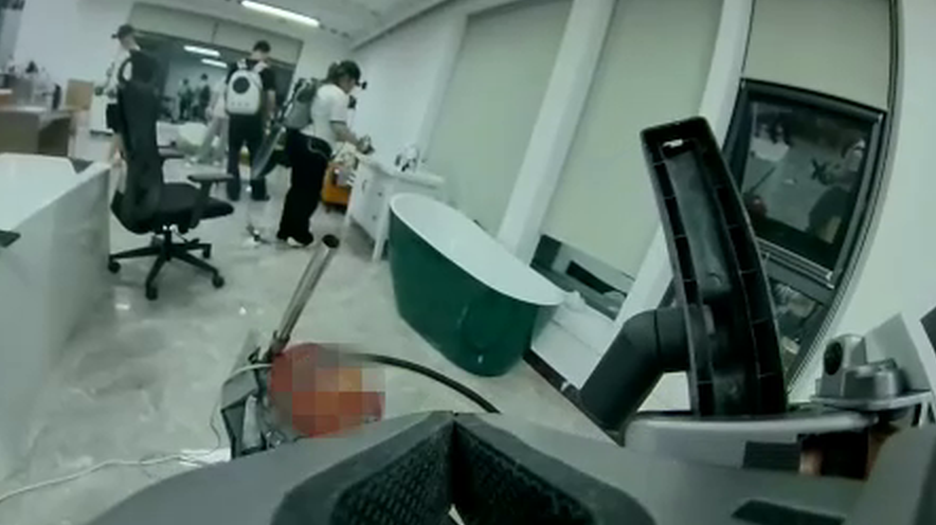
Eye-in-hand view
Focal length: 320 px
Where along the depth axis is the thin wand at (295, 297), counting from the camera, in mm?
Somewhere near 574 millimeters.
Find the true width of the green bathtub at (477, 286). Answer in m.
Best guess: 0.968 meters.
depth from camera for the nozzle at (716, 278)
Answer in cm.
About 13.7 centimeters.
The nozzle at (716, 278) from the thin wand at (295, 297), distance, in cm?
Roughly 62.0 centimeters.
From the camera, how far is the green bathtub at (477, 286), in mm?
Maybe 1473 millimeters.
